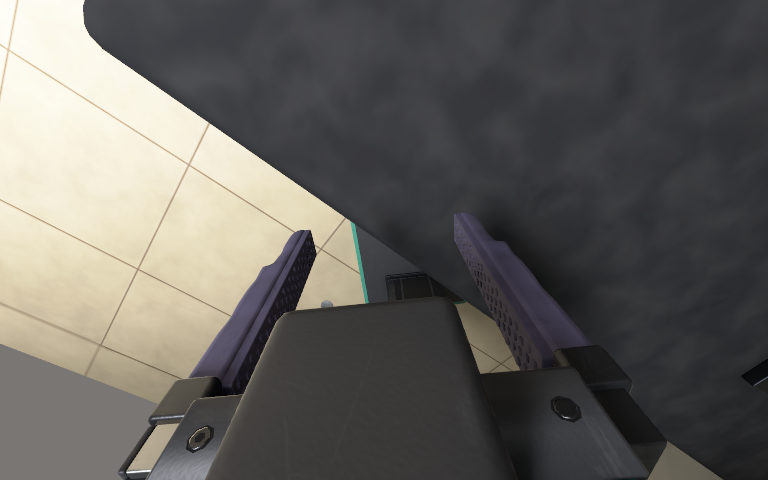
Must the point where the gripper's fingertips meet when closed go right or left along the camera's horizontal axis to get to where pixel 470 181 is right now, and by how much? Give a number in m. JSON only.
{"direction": "right", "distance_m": 0.073}

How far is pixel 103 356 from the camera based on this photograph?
1.575 m

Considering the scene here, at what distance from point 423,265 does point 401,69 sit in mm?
168

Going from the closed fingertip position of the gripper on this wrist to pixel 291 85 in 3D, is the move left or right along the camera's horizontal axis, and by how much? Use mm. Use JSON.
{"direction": "left", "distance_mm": 67}

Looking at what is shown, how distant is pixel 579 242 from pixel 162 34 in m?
0.369

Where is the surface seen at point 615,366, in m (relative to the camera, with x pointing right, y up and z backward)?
(0.054, -0.029, -0.068)

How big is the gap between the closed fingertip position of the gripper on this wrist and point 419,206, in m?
0.095

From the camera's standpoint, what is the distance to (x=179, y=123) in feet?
3.457

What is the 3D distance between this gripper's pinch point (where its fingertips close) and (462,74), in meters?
0.135

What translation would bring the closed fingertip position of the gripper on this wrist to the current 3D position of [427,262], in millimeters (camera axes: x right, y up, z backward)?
(42, -25, -113)

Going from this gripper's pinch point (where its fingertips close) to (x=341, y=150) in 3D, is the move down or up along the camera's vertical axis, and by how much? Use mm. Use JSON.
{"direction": "up", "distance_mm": 68}

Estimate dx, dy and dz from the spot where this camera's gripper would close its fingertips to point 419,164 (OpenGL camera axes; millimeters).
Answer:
(29, 59, -70)

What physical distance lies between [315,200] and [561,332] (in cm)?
117.5

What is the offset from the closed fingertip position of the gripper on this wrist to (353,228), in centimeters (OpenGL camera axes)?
(-10.3, 3.6, -81.8)

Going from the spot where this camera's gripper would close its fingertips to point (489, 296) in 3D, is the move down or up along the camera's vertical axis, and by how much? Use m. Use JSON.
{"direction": "down", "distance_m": 0.025}

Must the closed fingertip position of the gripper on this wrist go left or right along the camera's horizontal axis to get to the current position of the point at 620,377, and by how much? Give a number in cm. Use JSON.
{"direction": "right", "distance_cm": 5.3}

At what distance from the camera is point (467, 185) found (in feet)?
0.810

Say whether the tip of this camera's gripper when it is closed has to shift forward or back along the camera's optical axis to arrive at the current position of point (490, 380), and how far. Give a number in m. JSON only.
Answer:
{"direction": "back", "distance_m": 0.110}

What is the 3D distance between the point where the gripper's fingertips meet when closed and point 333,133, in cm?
10.6

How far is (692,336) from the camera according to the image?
33.0 centimetres
